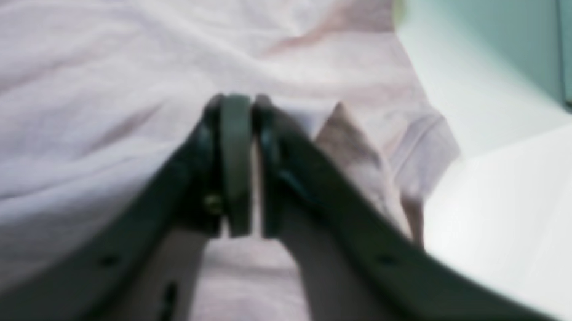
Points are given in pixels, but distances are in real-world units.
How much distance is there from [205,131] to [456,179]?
0.17 meters

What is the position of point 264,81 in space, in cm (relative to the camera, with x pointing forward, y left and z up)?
(19.8, 1.3, 4.7)

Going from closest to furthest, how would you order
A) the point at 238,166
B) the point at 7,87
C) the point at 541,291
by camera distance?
the point at 238,166 → the point at 7,87 → the point at 541,291

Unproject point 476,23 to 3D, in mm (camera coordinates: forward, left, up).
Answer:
(237, -127, 93)

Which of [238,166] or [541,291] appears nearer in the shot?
[238,166]

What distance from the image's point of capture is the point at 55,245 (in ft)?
0.51

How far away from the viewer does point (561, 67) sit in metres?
0.24

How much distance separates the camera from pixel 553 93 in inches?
9.42

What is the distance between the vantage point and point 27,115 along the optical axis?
16.2 cm

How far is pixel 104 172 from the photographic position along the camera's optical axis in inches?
6.43

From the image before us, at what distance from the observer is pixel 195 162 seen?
86 mm

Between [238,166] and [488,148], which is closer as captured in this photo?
[238,166]

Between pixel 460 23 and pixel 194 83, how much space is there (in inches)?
7.18

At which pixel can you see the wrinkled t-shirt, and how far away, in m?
(41, 77), 0.167 m

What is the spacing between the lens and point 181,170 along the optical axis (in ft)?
0.27

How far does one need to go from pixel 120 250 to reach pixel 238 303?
0.12 m

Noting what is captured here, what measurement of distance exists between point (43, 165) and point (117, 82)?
0.06 m

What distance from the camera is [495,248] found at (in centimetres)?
21.2
